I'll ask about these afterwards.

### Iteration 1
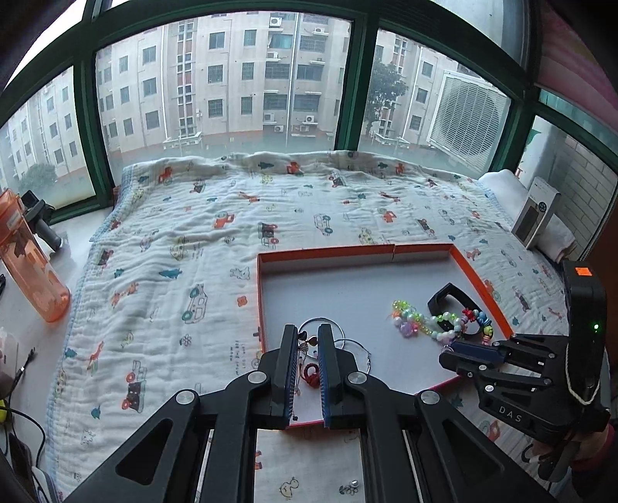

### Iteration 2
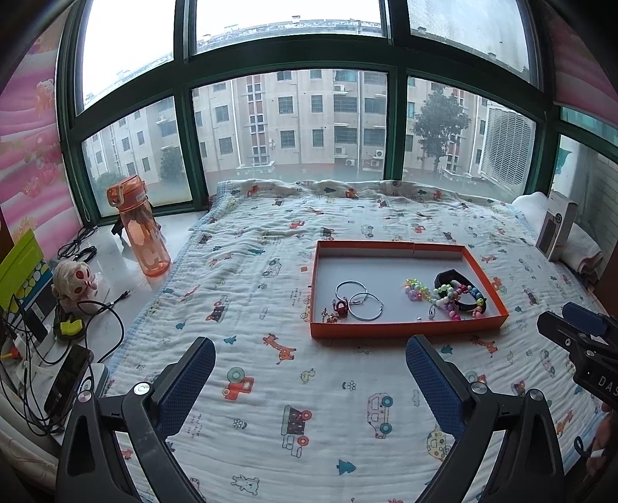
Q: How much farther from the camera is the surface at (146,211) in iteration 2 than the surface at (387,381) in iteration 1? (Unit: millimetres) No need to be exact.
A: 177
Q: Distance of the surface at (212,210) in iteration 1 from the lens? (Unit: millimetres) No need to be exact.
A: 365
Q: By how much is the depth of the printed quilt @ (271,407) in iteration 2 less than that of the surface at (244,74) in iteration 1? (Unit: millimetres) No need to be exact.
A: 126
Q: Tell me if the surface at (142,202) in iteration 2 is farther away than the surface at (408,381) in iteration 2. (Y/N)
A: Y
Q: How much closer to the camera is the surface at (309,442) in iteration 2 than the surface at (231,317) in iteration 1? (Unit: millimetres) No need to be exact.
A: 55
